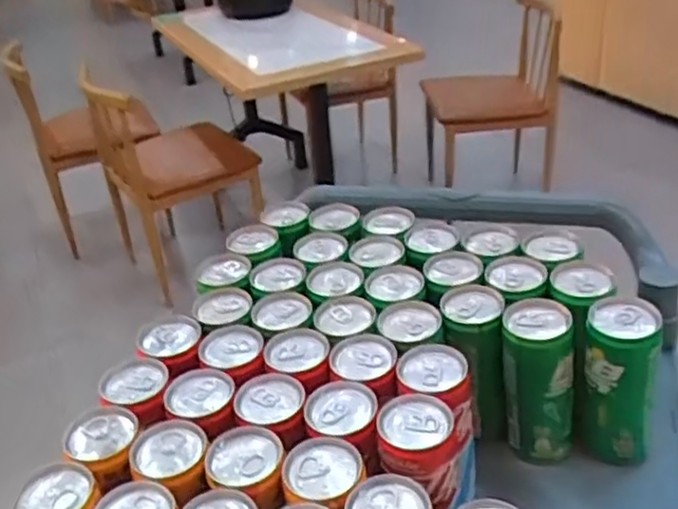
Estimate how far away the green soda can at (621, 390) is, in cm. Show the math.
Endpoints: (626, 297), (617, 464)
Actual span: about 14.1 cm
Span in the image = sqrt((626 - 617)^2 + (464 - 297)^2) = 167 px
Focal length: about 710 px
Depth = focal length * actual span / span in the image = 710 * 14.1 / 167 = 59.9 cm
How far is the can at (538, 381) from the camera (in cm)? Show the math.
Endpoints: (537, 298), (540, 463)
Actual span: about 14.4 cm
Span in the image = sqrt((540 - 537)^2 + (463 - 298)^2) = 165 px
Depth = focal length * actual span / span in the image = 710 * 14.4 / 165 = 62.0 cm
